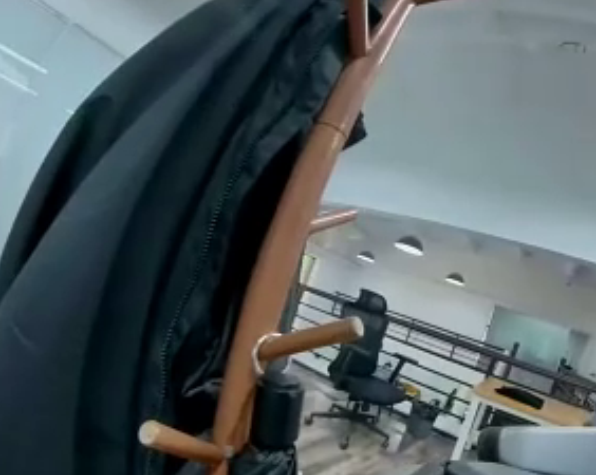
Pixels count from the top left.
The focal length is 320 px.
| proximity winner point x=218, y=421 vs point x=573, y=243 | Point x=218, y=421. |
| point x=218, y=421–point x=556, y=131 distance | 3.8 metres. |
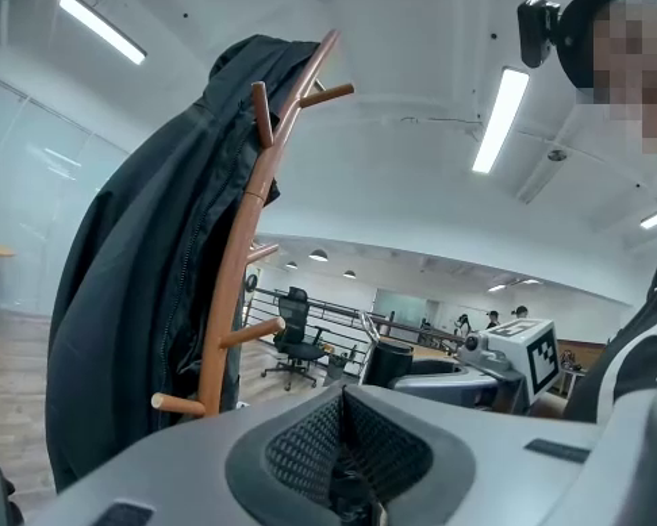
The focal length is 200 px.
| proximity winner point x=344, y=290 vs point x=377, y=210 | Point x=377, y=210. |
| point x=442, y=191–point x=368, y=166 distance | 1.4 metres. |
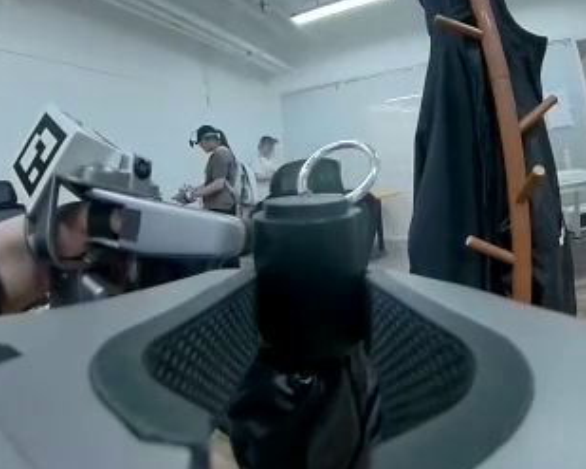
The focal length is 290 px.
| proximity winner point x=143, y=90 vs point x=234, y=243 | Point x=234, y=243. |
| point x=490, y=16–point x=531, y=141 distance | 0.2 metres. |
